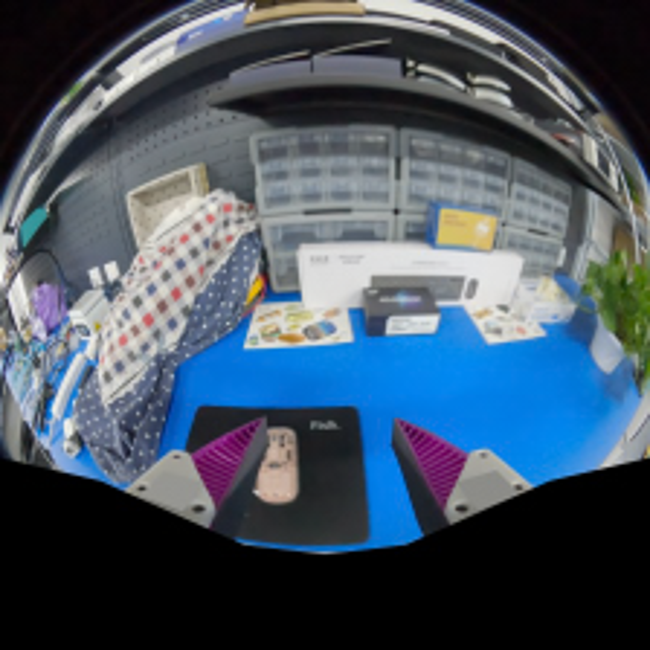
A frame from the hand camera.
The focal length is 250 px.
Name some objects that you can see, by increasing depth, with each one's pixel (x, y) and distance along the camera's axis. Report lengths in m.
- purple object: [439, 462]; 0.096 m
- purple object: [219, 462]; 0.097 m
- black mouse pad: [329, 509]; 0.245 m
- pink computer mouse: [277, 480]; 0.266 m
- checkered cloth: [161, 288]; 0.385 m
- clear plastic storage drawer: [433, 166]; 0.412 m
- checkered cloth: [166, 361]; 0.413 m
- yellow box: [457, 227]; 0.431 m
- clear plastic storage drawer: [352, 166]; 0.432 m
- small black box: [390, 311]; 0.462 m
- sticker sheet: [497, 326]; 0.483 m
- clear plastic storage drawer: [407, 227]; 0.501 m
- white keyboard box: [329, 274]; 0.511 m
- clear plastic storage drawer: [282, 236]; 0.524 m
- sticker sheet: [274, 323]; 0.536 m

